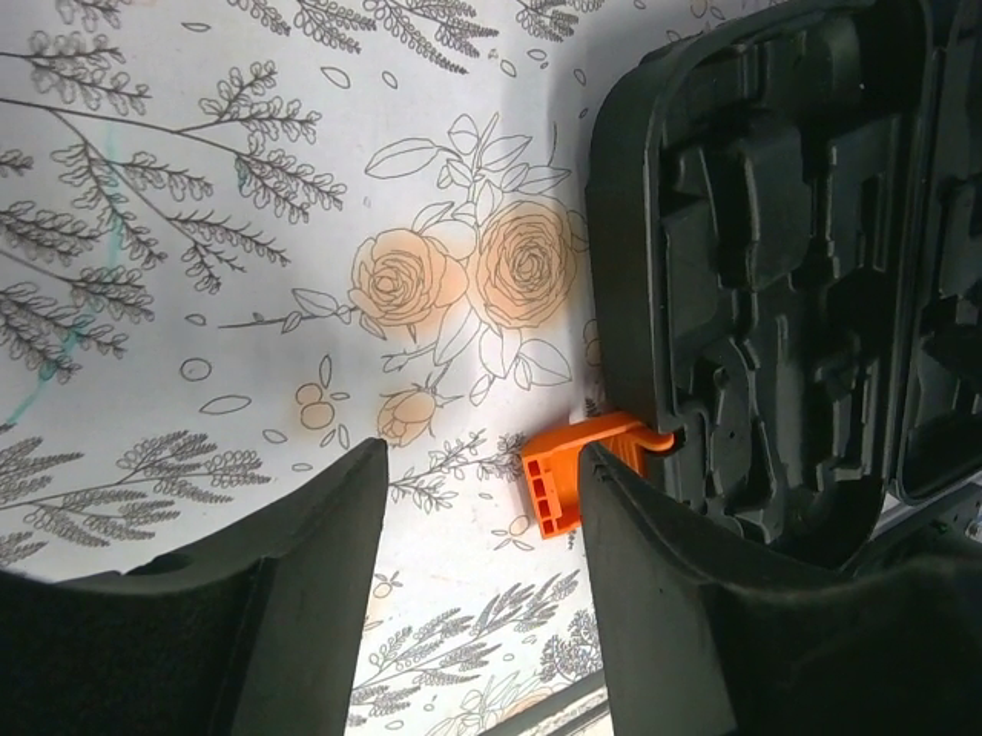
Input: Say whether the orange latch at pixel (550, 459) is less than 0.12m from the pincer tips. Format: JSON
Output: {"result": true}
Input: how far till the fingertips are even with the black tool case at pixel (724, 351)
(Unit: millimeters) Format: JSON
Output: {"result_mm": 42}
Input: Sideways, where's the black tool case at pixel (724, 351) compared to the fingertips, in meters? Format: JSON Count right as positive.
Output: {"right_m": 0.075}
